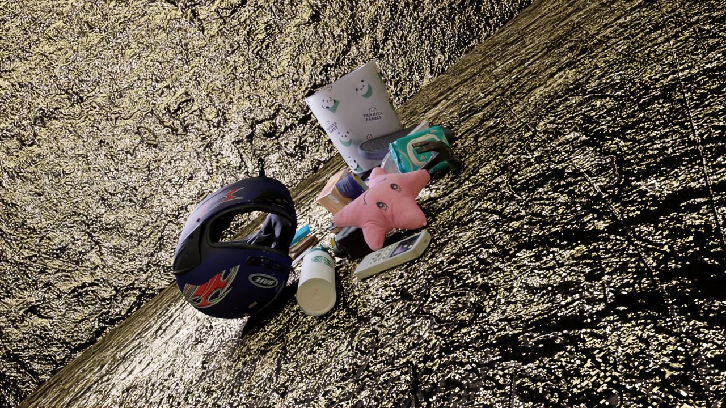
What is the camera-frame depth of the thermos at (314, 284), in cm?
96.3
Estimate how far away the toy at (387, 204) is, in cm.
96.9
